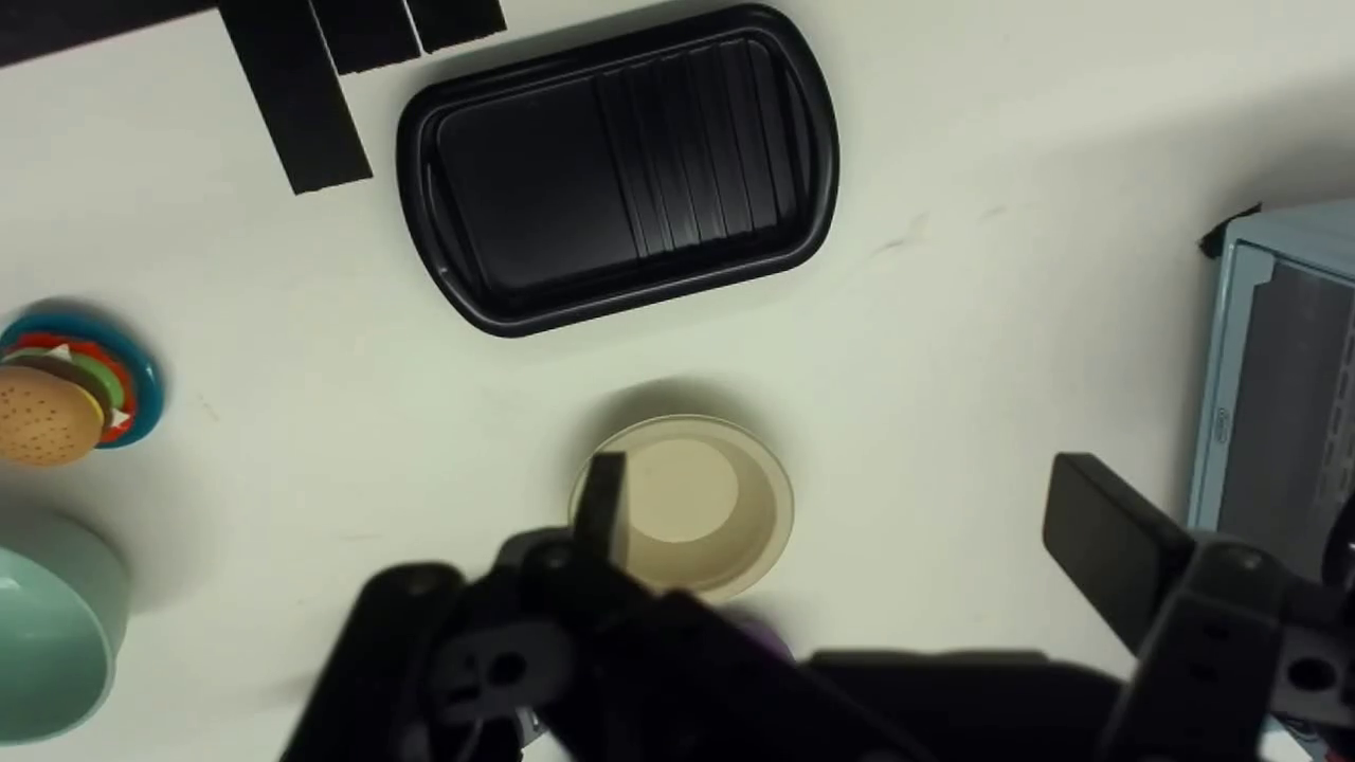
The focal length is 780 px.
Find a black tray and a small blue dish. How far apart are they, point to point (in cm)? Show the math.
Black tray: pixel (529, 202), depth ≈ 48.4 cm
Small blue dish: pixel (150, 392), depth ≈ 50.9 cm
Difference across the image ≈ 28.0 cm
Depth difference = 50.9 - 48.4 = 2.5 cm
Distance = √(difference across the image² + depth difference²) = √(28.0² + 2.5²) = 28.1 cm
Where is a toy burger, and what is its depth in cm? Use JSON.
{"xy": [47, 413], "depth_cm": 46.5}
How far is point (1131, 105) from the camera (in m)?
0.488
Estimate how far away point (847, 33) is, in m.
0.462
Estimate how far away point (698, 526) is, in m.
0.588
